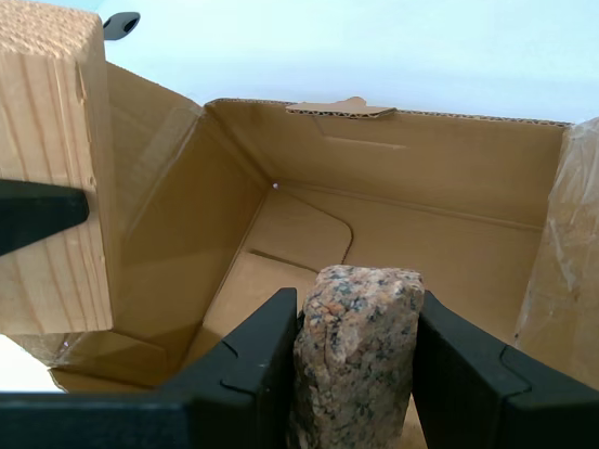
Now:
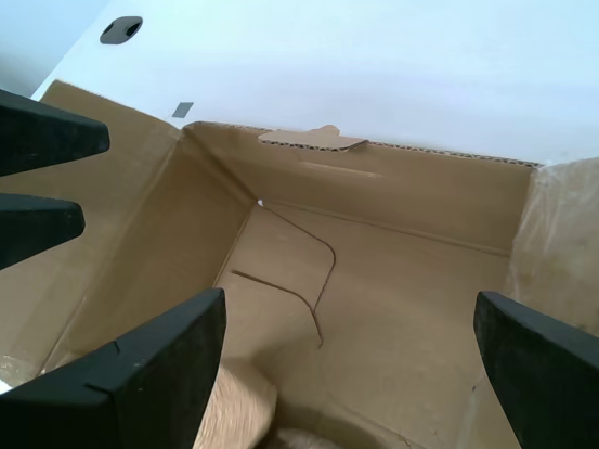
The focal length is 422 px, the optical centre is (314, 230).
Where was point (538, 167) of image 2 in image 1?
[571, 125]
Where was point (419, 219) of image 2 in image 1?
[439, 193]
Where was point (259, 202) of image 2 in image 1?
[274, 185]
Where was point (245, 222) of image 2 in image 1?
[260, 204]
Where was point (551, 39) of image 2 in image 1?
[560, 24]
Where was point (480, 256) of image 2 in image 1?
[499, 229]
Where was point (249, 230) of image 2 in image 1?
[265, 211]
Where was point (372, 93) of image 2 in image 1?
[383, 79]
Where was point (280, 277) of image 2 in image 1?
[298, 255]
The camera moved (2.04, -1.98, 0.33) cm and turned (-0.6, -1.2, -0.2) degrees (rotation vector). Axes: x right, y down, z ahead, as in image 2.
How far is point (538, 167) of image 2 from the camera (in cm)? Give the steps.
In image 1: (571, 125)
Lens distortion: small
Without the rotation = (571, 125) rotated by (0.6, 1.2, 0.2) degrees = (584, 120)
Shift in y = 120 - 167 = -47 px
Pixels from centre = 120 - 230 = -110 px
Depth = (focal length · move down - pixels from centre · move ahead) / shift = (422 · (-1.98) - (-110) · 0.33) / (-47) = (-835.56 - (-36.3)) / (-47) = -799.26 / (-47) = 17.0 cm
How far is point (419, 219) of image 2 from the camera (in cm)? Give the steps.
In image 1: (439, 193)
Lens distortion: small
Without the rotation = (439, 193) rotated by (0.6, 1.2, 0.2) degrees = (449, 189)
Shift in x = 449 - 419 = 30 px
Pixels from centre = 449 - 314 = 135 px
Depth = (focal length · move right - pixels from centre · move ahead) / shift = (422 · 2.04 - 135 · 0.33) / 30 = (860.88 - 44.55) / 30 = 816.33 / 30 = 27.2 cm
